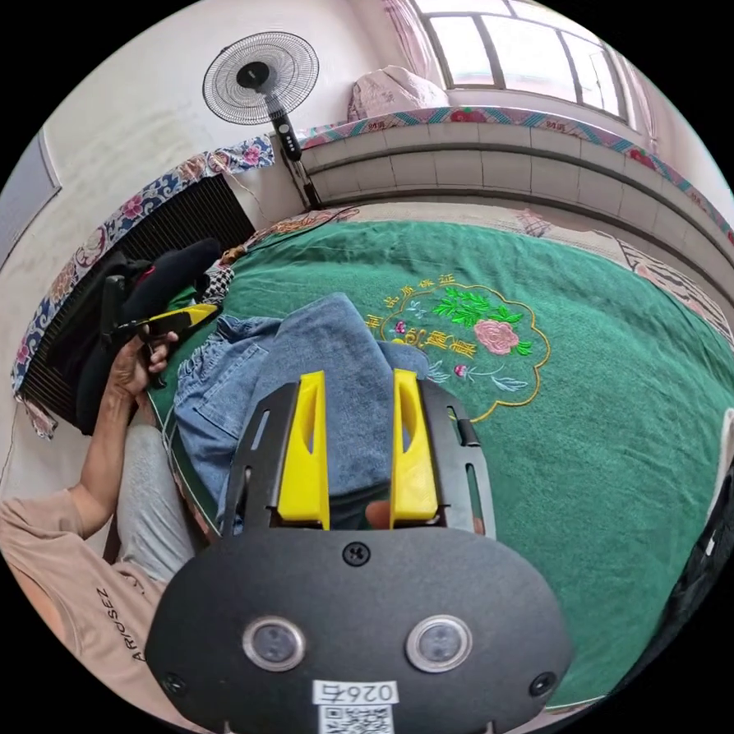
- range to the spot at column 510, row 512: 25.2 cm.
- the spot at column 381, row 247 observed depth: 73.1 cm.
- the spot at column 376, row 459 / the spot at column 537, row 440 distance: 25.7 cm.
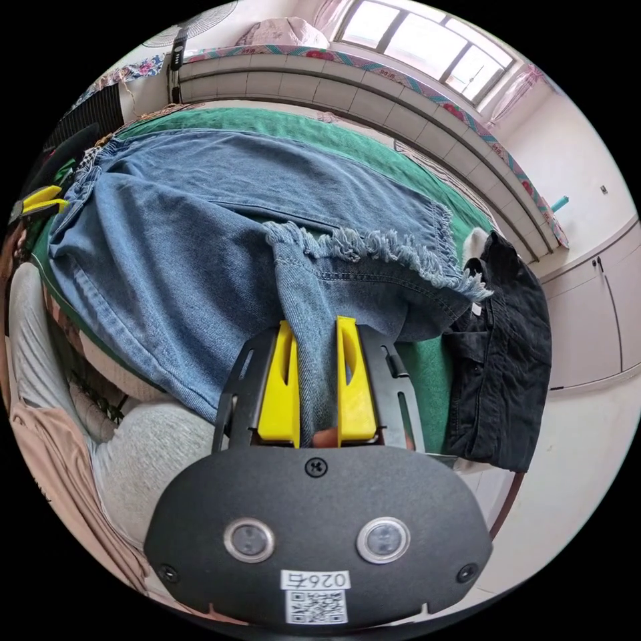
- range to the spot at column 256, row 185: 36.2 cm.
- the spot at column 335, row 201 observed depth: 39.5 cm.
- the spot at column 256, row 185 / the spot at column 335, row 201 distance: 19.6 cm.
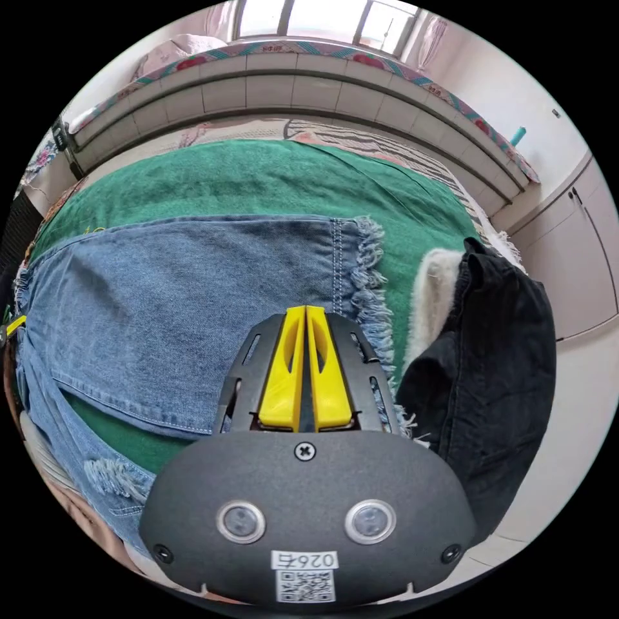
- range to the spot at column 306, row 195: 32.0 cm.
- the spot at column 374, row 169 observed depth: 36.3 cm.
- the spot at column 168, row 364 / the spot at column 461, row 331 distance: 39.8 cm.
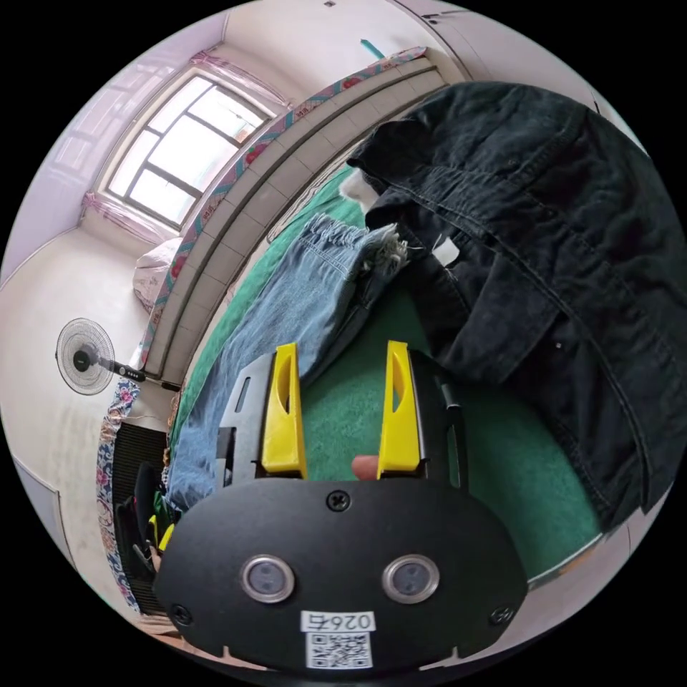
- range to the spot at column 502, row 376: 13.3 cm.
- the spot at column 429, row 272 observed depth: 23.4 cm.
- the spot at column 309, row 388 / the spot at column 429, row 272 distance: 25.0 cm.
